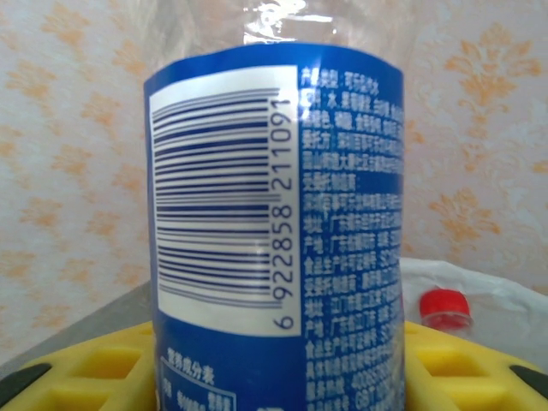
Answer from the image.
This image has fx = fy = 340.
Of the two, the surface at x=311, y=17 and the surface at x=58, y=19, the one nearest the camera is the surface at x=311, y=17.
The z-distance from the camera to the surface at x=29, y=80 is 465 mm.
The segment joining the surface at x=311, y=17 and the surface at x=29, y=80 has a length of 554 mm.
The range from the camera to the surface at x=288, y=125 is 54 mm.
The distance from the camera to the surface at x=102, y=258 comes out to 614 mm.
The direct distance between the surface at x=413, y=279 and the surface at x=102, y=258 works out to 563 mm.
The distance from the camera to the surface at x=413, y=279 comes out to 243 mm.
